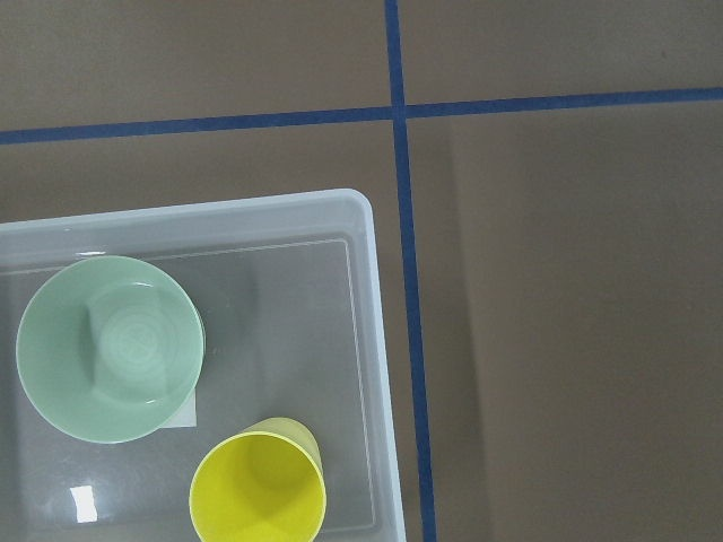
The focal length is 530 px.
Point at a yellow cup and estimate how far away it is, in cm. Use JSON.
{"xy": [257, 486], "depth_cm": 36.7}
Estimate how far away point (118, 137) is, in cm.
39.0
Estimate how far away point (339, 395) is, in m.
0.383
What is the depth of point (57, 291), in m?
0.364
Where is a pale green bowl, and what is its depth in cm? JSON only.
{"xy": [109, 349], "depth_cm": 38.2}
